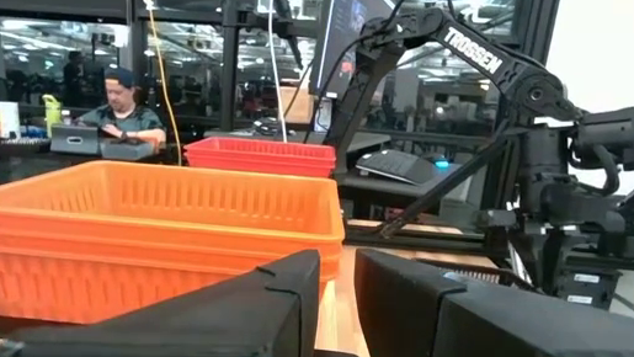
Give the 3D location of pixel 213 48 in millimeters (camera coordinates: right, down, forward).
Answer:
(-717, -895, 2770)

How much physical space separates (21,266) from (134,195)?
0.107 metres

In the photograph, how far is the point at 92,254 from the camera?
15.0 centimetres

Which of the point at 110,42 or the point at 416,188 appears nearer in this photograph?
the point at 416,188

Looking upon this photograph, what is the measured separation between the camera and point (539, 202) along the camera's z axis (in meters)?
0.524

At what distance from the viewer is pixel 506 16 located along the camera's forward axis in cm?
286.9

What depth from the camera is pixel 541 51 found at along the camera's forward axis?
71.9cm

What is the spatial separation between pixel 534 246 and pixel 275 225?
0.423 m

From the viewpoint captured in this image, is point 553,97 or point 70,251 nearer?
point 70,251

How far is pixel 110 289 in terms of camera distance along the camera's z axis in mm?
156

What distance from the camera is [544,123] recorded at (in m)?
0.553

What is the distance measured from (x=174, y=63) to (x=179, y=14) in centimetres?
32.8

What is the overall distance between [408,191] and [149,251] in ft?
4.131

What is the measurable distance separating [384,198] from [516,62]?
819mm

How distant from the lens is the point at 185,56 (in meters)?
2.760

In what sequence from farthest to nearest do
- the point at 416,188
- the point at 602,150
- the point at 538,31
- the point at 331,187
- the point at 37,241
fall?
the point at 416,188 > the point at 538,31 > the point at 602,150 > the point at 331,187 > the point at 37,241

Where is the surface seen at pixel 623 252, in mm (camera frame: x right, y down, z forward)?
(577, 141, 760)

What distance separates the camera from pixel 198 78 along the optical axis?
9.129 ft

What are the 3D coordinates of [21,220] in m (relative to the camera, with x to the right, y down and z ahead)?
(-0.113, 0.016, 0.146)

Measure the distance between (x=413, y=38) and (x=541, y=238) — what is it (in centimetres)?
34.6

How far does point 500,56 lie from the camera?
0.571 meters

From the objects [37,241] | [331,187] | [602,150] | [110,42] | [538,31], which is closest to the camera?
[37,241]

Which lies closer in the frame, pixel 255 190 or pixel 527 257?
pixel 255 190
